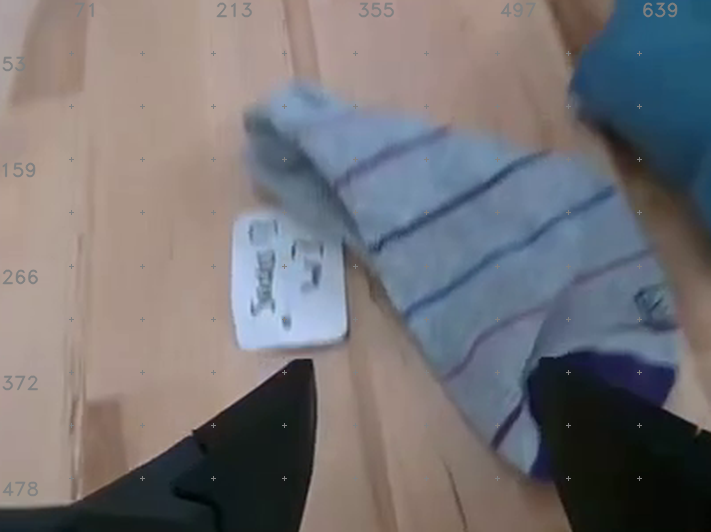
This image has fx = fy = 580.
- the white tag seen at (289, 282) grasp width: 1.5in
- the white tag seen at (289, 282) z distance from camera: 7.2in
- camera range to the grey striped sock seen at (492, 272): 6.3in
